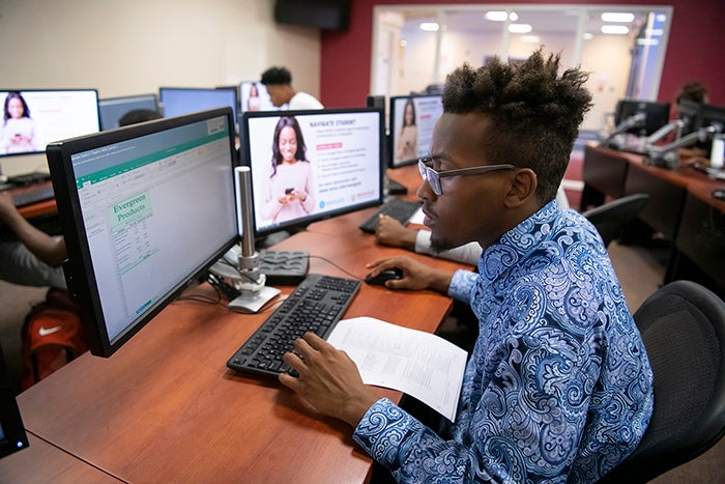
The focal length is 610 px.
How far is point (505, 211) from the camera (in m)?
0.93
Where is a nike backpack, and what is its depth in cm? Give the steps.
Location: (51, 337)
Endpoints: (26, 389), (67, 293)
Apparent span = √((67 − 26)² + (389 − 293)²) = 104 px
Actual span ≈ 26.6 cm
Depth = focal length × actual span / apparent span = 610 × 26.6 / 104 = 156.0 cm
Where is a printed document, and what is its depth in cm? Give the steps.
Location: (404, 361)
Endpoints: (335, 328), (460, 388)
Apparent span = √((460 − 335)² + (388 − 328)²) = 139 px
Actual span ≈ 24.3 cm
Depth = focal length × actual span / apparent span = 610 × 24.3 / 139 = 106.6 cm
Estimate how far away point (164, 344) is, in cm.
106.3
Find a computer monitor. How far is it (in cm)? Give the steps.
Location: (143, 216)
Endpoints: (89, 346), (193, 114)
Apparent span = √((193 − 89)² + (346 − 114)²) = 254 px
Actual span ≈ 38.4 cm
Depth = focal length × actual span / apparent span = 610 × 38.4 / 254 = 92.2 cm
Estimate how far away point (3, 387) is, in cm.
68.8
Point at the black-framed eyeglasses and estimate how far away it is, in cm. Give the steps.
Location: (458, 172)
Endpoints: (421, 175), (516, 167)
Apparent span = √((516 − 421)² + (175 − 167)²) = 95 px
Actual span ≈ 15.3 cm
Depth = focal length × actual span / apparent span = 610 × 15.3 / 95 = 98.2 cm
